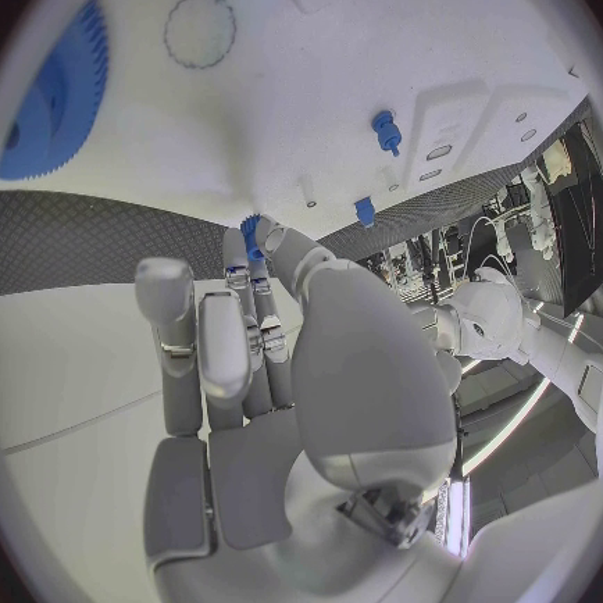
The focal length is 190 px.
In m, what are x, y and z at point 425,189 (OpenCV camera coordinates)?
(0.163, -0.117, 0.196)

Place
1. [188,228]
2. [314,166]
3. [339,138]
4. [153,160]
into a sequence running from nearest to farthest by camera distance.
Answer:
[153,160] → [339,138] → [314,166] → [188,228]

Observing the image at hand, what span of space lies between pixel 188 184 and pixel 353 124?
0.11 m

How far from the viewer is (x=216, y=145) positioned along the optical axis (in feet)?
0.26

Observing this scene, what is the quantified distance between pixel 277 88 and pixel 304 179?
0.08m

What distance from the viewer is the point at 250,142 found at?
86 millimetres

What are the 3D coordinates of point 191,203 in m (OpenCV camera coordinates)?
(-0.080, -0.056, 0.115)

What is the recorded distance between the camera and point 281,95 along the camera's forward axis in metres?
0.07

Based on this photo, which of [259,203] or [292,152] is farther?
[259,203]

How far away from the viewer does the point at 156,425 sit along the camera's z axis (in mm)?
704

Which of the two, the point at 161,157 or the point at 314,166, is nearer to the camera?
the point at 161,157

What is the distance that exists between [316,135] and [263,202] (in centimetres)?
6.9

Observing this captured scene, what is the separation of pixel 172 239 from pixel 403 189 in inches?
9.94

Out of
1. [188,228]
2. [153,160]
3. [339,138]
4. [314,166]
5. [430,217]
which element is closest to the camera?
[153,160]

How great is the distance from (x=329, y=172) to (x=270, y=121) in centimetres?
7.0

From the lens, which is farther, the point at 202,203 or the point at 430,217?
the point at 430,217

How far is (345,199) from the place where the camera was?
187mm

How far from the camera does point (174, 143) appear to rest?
0.218ft

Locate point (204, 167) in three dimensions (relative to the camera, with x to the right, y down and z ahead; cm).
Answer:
(-5.7, -6.2, 9.0)

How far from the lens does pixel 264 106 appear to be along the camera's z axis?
2.69 inches

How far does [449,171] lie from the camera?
0.503ft

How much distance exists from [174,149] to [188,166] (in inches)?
0.55

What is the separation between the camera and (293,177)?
129mm
